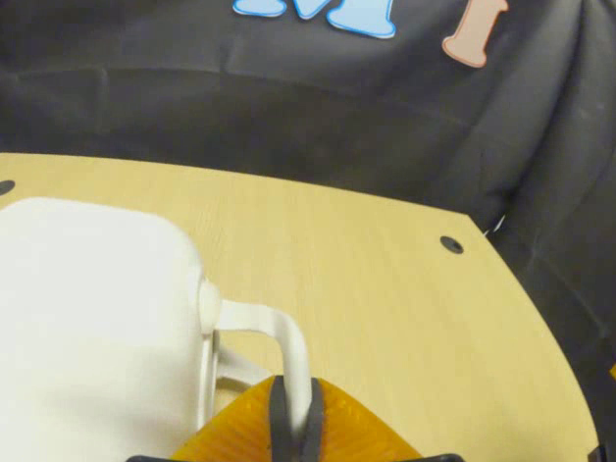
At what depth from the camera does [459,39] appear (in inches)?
24.88

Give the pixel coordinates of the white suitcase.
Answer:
[53, 353]

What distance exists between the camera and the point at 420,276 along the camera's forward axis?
51.9 centimetres

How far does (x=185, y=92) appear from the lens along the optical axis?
2.309 ft

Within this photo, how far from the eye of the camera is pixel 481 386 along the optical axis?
0.334 meters

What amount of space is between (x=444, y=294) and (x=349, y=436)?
1.518 ft

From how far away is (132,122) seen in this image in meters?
0.731

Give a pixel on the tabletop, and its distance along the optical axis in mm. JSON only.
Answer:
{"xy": [377, 276], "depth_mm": 488}

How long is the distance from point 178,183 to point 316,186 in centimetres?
30.3

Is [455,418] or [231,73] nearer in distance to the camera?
[455,418]

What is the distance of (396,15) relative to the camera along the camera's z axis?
0.604m

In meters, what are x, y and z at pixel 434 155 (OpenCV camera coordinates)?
(0.371, -0.254, 0.848)

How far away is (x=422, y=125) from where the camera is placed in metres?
0.792

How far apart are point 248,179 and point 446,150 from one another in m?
0.585

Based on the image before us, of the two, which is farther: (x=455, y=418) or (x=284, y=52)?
(x=284, y=52)

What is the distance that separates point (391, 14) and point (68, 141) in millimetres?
1017

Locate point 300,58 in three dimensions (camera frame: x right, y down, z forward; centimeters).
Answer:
(-1.5, -49.1, 67.6)

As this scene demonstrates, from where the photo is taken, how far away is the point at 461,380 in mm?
341

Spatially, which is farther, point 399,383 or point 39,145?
point 39,145
